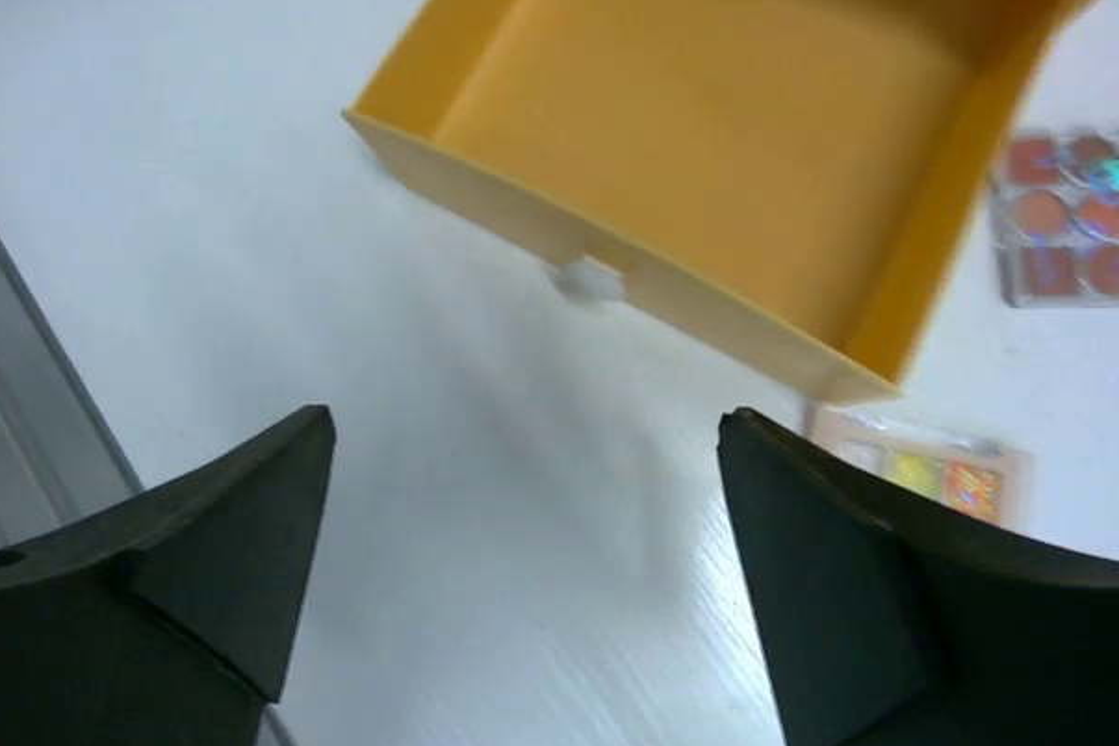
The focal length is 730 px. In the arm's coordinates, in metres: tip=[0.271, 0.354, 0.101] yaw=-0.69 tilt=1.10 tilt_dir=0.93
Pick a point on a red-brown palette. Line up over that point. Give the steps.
Red-brown palette: at (1058, 218)
Spot straight below the gripper: (558, 454)
Gap right in the image ≈ 0.183 m
Gap up in the image ≈ 0.081 m
Image right, in the arm's axes = (cos(yaw), sin(yaw)) = (cos(-0.69), sin(-0.69)) = (0.771, -0.637)
Image up, in the arm's axes = (-sin(yaw), cos(yaw)) = (0.637, 0.771)
Move = gap right × image right + gap up × image up = 0.183 × (0.771, -0.637) + 0.081 × (0.637, 0.771) = (0.193, -0.054) m
New position = tip + move = (0.271, 0.354) + (0.193, -0.054) = (0.464, 0.300) m
Distance to move = √(0.193² + (-0.054)²) = 0.200 m
Lined up to begin with (within 0.02 m)? 0.200 ≥ 0.02, so no
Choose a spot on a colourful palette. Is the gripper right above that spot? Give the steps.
Colourful palette: at (925, 464)
Spot straight below the gripper: (558, 454)
Gap right in the image ≈ 0.125 m
Gap up in the image ≈ -0.006 m
Image right, in the arm's axes = (cos(yaw), sin(yaw)) = (cos(-0.69), sin(-0.69)) = (0.771, -0.637)
Image up, in the arm's axes = (-sin(yaw), cos(yaw)) = (0.637, 0.771)
Move = gap right × image right + gap up × image up = 0.125 × (0.771, -0.637) + (-0.006) × (0.637, 0.771) = (0.093, -0.084) m
New position = tip + move = (0.271, 0.354) + (0.093, -0.084) = (0.364, 0.270) m
Distance to move = √(0.093² + (-0.084)²) = 0.125 m
Lined up (within 0.02 m)? 0.125 ≥ 0.02, so no
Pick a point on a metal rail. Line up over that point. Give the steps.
Metal rail: at (25, 366)
Spot straight below the gripper: (558, 454)
Gap right in the image ≈ -0.210 m
Gap up in the image ≈ 0.036 m
Image right, in the arm's axes = (cos(yaw), sin(yaw)) = (cos(-0.69), sin(-0.69)) = (0.771, -0.637)
Image up, in the arm's axes = (-sin(yaw), cos(yaw)) = (0.637, 0.771)
Move = gap right × image right + gap up × image up = -0.210 × (0.771, -0.637) + 0.036 × (0.637, 0.771) = (-0.139, 0.162) m
New position = tip + move = (0.271, 0.354) + (-0.139, 0.162) = (0.132, 0.516) m
Distance to move = √((-0.139)² + 0.162²) = 0.213 m
Lined up to begin with (within 0.02 m)? 0.213 ≥ 0.02, so no
